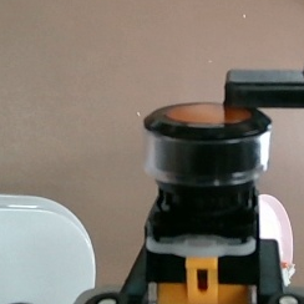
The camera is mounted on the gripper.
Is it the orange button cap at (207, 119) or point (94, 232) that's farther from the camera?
point (94, 232)
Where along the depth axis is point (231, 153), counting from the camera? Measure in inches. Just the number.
4.8
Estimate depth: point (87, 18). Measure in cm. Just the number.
56.0
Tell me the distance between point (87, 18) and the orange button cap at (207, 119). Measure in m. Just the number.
0.462
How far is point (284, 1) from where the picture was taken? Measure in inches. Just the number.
33.9
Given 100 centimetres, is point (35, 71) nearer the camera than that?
yes
